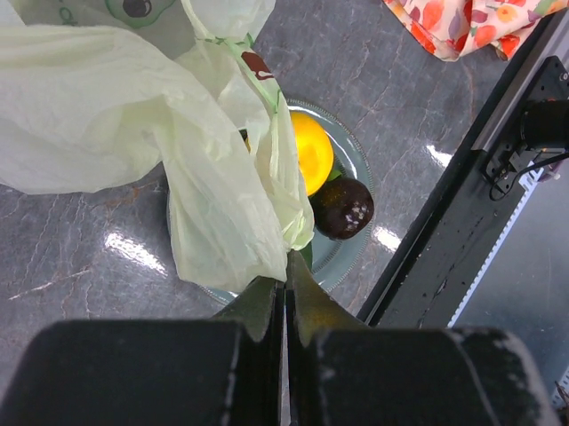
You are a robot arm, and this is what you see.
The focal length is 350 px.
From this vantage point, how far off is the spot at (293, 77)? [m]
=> The spot at (293, 77) sits about 0.353m away.
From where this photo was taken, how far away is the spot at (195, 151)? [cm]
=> Estimated at 9.6cm.
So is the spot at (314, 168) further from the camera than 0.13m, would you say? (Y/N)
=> Y
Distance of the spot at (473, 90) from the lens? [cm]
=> Somewhere near 44.8cm.
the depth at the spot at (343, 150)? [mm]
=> Maybe 367mm.
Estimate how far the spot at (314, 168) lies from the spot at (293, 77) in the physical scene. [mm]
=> Looks like 116mm.
